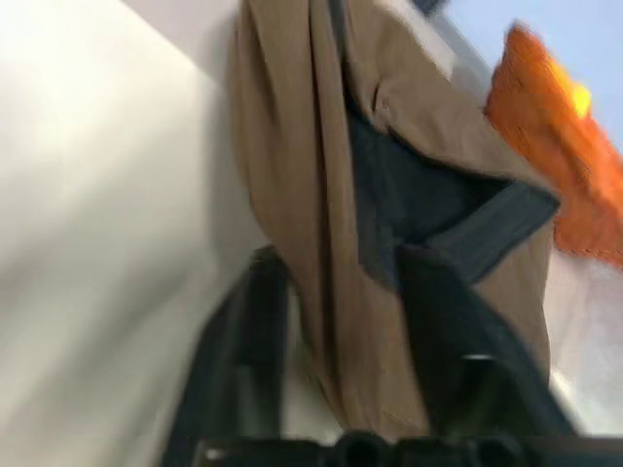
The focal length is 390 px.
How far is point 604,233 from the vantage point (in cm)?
30.7

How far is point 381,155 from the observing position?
19.6cm

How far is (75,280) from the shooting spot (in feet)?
0.30

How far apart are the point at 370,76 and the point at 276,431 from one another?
0.19m

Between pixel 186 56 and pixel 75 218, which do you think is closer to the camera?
pixel 75 218

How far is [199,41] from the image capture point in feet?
0.48

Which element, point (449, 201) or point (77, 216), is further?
point (449, 201)

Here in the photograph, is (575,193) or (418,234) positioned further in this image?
(575,193)

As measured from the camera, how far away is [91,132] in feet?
0.35

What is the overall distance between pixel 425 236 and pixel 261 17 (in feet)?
0.39

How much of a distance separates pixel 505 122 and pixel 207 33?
0.894 feet

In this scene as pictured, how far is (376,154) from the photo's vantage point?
0.638 feet

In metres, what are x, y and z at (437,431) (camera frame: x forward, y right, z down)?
(0.073, 0.025, 0.038)

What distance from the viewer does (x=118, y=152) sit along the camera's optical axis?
110mm

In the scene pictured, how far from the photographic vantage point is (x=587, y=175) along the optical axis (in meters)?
0.29

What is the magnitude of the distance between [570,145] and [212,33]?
27.9cm

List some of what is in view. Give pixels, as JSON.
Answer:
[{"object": "cap", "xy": [321, 196]}]

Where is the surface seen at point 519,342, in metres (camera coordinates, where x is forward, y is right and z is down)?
(0.070, 0.038, 0.020)
